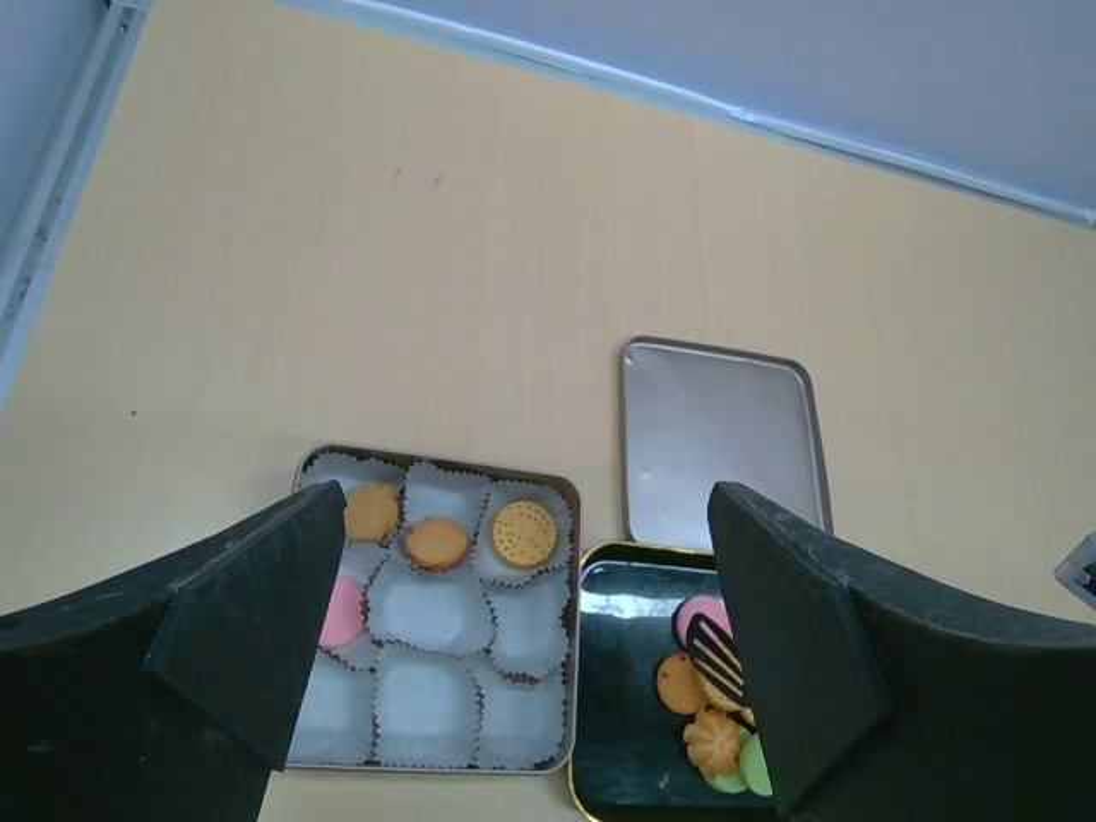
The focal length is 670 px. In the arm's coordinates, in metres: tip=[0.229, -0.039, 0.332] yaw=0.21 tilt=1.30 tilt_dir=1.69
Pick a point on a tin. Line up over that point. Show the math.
Tin: pixel (574, 514)
Going straight down, the gripper lands at: (409, 626)
Error right in the image ~ 0.107 m
Error up in the image ~ 0.076 m
Image right, in the arm's axes = (cos(yaw), sin(yaw)) = (cos(0.21), sin(0.21)) = (0.978, 0.208)
Image up, in the arm's axes = (-sin(yaw), cos(yaw)) = (-0.208, 0.978)
Move = error right * image right + error up * image up = 0.107 * (0.978, 0.208) + 0.076 * (-0.208, 0.978) = (0.089, 0.097) m
New position = tip + move = (0.229, -0.039) + (0.089, 0.097) = (0.318, 0.058) m
Distance to move = sqrt(0.089**2 + 0.097**2) = 0.132 m
Lined up before the move (within 0.02 m)? 0.132 >= 0.02, so no
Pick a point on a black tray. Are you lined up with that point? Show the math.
Black tray: pixel (625, 685)
Going straight down, the gripper lands at: (409, 626)
Error right in the image ~ 0.151 m
Error up in the image ~ -0.035 m
Image right, in the arm's axes = (cos(yaw), sin(yaw)) = (cos(0.21), sin(0.21)) = (0.978, 0.208)
Image up, in the arm's axes = (-sin(yaw), cos(yaw)) = (-0.208, 0.978)
Move = error right * image right + error up * image up = 0.151 * (0.978, 0.208) + (-0.035) * (-0.208, 0.978) = (0.155, -0.003) m
New position = tip + move = (0.229, -0.039) + (0.155, -0.003) = (0.384, -0.042) m
Distance to move = sqrt(0.155**2 + (-0.003)**2) = 0.155 m
Lined up (within 0.02 m)? 0.155 >= 0.02, so no
